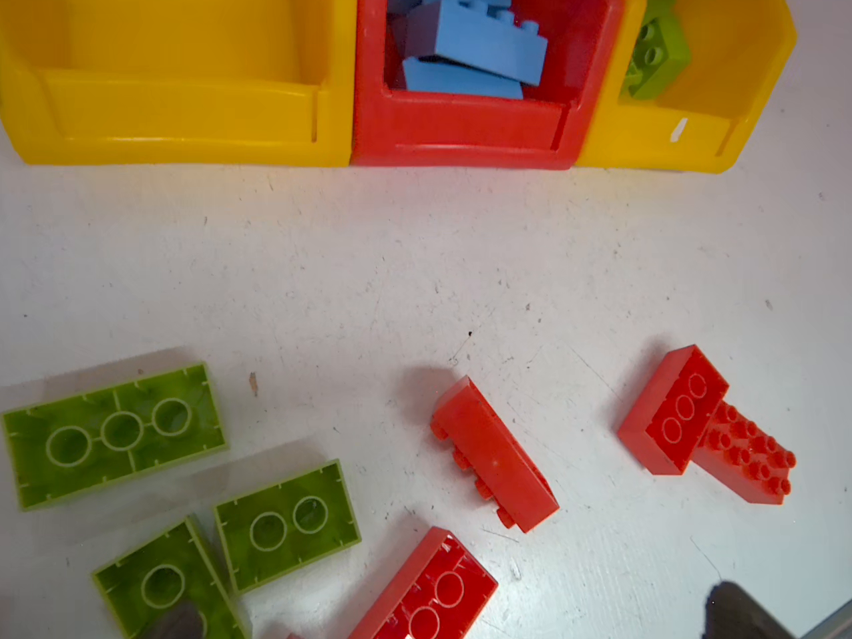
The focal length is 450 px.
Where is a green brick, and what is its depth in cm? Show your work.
Pixel: (89, 440)
Edges: (102, 389), (124, 479)
Apparent span = sqrt((124 - 102)^2 + (479 - 389)^2) = 93 px
Real span: about 3.1 cm
Distance from the camera = focal length * real span / apparent span = 450 * 3.1 / 93 = 15.0 cm
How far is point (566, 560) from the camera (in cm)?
22.9
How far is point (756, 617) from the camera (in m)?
0.07
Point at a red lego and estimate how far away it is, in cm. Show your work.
Pixel: (467, 420)
Edges: (443, 395), (539, 523)
Apparent span = sqrt((539 - 443)^2 + (523 - 395)^2) = 160 px
Real span: about 6.6 cm
Distance from the camera = focal length * real span / apparent span = 450 * 6.6 / 160 = 18.6 cm
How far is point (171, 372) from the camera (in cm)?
16.5
